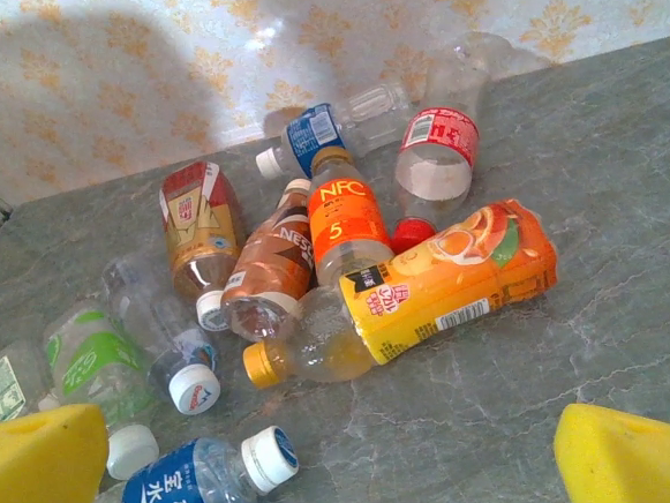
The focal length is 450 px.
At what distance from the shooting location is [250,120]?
1.837 ft

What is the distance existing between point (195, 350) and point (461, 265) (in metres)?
0.20

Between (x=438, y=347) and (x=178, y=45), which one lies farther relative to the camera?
(x=178, y=45)

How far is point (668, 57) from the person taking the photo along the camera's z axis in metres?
0.41

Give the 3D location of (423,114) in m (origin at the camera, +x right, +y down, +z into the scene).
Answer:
(0.073, -0.112, 0.371)

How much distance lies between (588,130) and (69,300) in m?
0.54

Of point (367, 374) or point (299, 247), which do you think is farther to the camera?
point (299, 247)

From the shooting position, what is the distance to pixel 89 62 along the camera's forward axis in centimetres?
52.9

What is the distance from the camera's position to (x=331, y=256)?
0.31 m

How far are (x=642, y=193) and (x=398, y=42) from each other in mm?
272

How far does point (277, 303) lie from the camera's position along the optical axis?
1.014 ft

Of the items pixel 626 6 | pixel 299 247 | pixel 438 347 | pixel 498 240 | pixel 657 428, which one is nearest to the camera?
pixel 657 428

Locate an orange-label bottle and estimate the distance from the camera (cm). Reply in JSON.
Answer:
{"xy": [451, 283], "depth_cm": 26.6}

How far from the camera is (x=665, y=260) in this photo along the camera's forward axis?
285 mm

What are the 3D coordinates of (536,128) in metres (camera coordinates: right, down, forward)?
(0.181, -0.110, 0.405)

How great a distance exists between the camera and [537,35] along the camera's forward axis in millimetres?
440

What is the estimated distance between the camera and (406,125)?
16.84 inches

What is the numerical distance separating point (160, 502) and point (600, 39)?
0.52 metres
